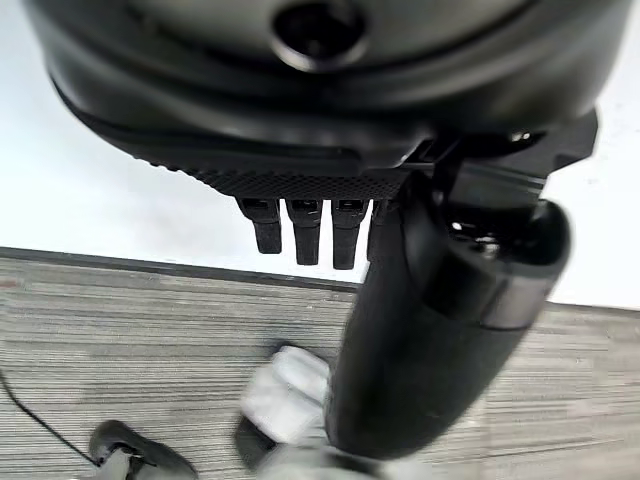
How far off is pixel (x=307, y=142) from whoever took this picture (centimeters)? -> 5.9 centimeters
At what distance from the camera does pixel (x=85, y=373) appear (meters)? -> 0.492 meters
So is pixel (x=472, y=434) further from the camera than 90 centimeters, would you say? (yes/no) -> no
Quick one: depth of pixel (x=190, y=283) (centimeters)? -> 55.3 centimeters
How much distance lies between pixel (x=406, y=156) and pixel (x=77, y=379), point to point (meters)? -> 0.643 meters
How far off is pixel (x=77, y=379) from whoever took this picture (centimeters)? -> 48.8 centimeters
